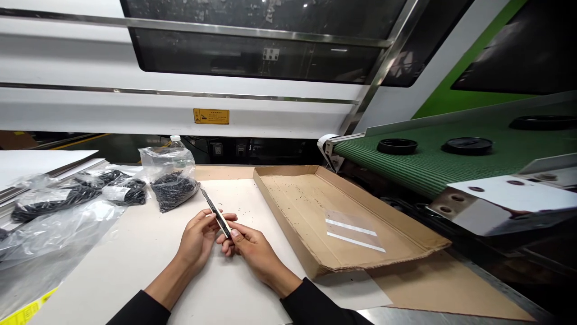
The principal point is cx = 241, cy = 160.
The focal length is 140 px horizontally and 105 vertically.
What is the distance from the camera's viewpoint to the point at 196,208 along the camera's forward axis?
446mm

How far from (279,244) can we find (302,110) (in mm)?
621

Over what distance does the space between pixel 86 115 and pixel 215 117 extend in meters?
0.580

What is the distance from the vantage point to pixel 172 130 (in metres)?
0.655

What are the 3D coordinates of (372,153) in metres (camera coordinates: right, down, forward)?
(0.373, -0.027, 0.404)

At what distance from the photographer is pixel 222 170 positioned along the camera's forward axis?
0.686 metres

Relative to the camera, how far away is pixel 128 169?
2.118ft

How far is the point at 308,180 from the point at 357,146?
0.257m

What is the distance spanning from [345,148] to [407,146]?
144 millimetres

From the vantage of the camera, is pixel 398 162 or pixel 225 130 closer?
pixel 398 162

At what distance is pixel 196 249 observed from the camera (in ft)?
0.840

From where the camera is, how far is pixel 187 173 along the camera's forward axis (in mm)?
463

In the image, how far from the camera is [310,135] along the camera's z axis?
2.296 feet

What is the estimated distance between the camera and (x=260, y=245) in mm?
263

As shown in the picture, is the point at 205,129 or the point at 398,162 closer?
the point at 398,162

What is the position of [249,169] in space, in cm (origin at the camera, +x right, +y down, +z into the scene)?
(4.0, 5.5, 70.5)

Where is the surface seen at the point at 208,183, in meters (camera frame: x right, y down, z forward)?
(-0.133, 0.120, 0.571)

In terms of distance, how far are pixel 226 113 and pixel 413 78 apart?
735 millimetres

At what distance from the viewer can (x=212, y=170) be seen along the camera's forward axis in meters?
0.681

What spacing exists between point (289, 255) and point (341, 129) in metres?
0.681
